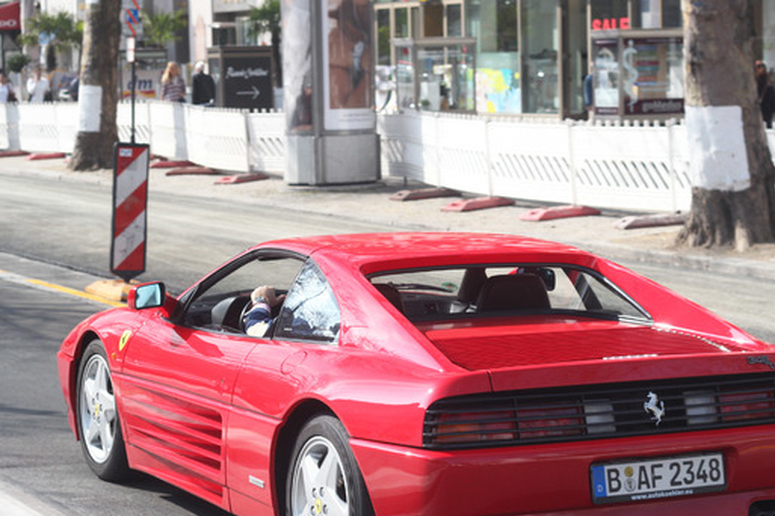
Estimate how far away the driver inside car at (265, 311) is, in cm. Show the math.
Edge pixels: (272, 286), (248, 336)
Physical size: about 21.8 cm
Size in the image = sqrt((272 - 248)^2 + (336 - 286)^2) = 55 px
Focal length: about 1570 px
Depth = focal length * physical size / size in the image = 1570 * 21.8 / 55 = 622.3 cm
